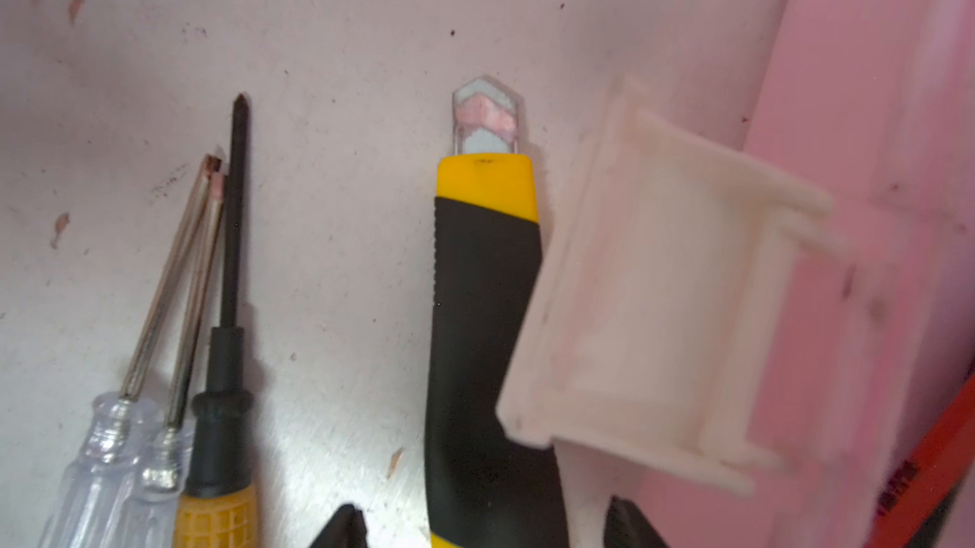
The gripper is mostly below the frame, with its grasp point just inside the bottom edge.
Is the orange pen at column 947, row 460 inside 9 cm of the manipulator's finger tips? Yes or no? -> No.
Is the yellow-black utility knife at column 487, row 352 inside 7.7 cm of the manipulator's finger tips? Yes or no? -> Yes.
